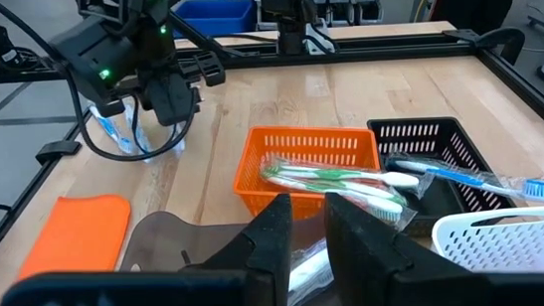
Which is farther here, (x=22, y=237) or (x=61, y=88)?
(x=61, y=88)

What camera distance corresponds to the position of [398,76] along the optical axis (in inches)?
23.05

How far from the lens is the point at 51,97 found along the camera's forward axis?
7.212 ft

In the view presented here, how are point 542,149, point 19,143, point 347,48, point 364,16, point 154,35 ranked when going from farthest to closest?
1. point 364,16
2. point 19,143
3. point 347,48
4. point 542,149
5. point 154,35

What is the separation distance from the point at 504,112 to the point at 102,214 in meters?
0.59

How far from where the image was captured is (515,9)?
2897 mm

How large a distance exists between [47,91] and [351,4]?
7.136ft

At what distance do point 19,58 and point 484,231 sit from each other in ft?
2.80

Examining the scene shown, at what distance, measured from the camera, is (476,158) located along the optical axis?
0.34m

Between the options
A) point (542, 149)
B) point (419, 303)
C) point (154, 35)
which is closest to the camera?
point (419, 303)

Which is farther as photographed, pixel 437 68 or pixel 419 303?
pixel 437 68

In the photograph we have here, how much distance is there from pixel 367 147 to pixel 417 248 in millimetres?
334

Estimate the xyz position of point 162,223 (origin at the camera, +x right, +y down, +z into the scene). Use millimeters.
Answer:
(-97, 62, 287)

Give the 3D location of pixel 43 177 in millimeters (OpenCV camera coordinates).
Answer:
(-316, 34, 443)

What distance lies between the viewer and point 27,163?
1701 millimetres

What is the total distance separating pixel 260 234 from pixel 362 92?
0.52m

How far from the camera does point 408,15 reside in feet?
9.07

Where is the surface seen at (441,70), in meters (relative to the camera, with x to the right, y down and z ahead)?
(0.317, -0.155, 0.593)

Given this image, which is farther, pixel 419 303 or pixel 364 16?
pixel 364 16

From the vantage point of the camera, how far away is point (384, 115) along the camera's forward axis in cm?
50.2

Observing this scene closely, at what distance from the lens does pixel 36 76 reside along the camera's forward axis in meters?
0.66

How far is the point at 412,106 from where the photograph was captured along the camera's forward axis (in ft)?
1.69

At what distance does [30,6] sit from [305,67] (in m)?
4.14
